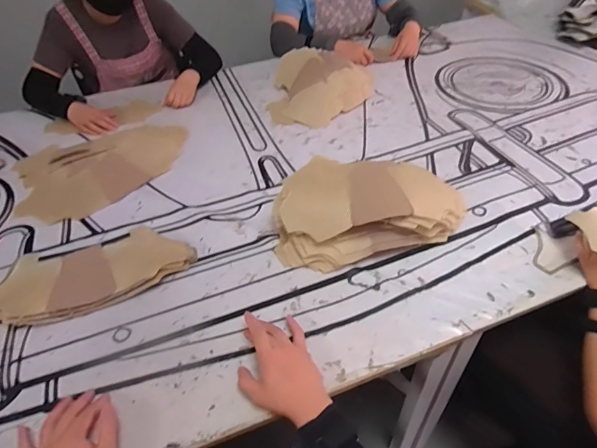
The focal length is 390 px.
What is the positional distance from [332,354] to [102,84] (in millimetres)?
1350

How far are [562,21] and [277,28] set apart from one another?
101.2 cm

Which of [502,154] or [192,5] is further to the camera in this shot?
[192,5]

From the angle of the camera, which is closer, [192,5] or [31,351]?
[31,351]

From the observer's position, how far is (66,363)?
673mm

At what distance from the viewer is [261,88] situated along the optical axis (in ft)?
4.279

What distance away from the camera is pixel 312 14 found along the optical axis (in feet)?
4.878

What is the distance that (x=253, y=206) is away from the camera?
0.891 meters

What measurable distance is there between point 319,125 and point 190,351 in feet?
2.271

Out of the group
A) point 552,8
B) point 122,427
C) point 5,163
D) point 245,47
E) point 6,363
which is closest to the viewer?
point 122,427

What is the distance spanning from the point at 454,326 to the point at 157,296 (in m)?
0.531

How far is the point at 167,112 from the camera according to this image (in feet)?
4.065

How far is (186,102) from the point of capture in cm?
126.2

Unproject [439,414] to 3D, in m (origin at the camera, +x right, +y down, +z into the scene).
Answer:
(0.349, 0.471, 0.959)

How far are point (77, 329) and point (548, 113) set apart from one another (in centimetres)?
122.1

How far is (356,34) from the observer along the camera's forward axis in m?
1.568

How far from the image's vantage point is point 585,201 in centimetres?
80.7

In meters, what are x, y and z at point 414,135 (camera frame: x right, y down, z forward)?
(0.308, -0.232, 1.024)

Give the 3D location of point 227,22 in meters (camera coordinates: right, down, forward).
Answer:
(-0.305, -0.876, 1.737)

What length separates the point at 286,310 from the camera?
70.0 cm

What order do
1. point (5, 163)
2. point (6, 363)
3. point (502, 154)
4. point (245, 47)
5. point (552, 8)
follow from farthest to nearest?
point (245, 47)
point (552, 8)
point (5, 163)
point (502, 154)
point (6, 363)

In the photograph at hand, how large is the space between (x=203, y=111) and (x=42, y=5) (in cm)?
63.7
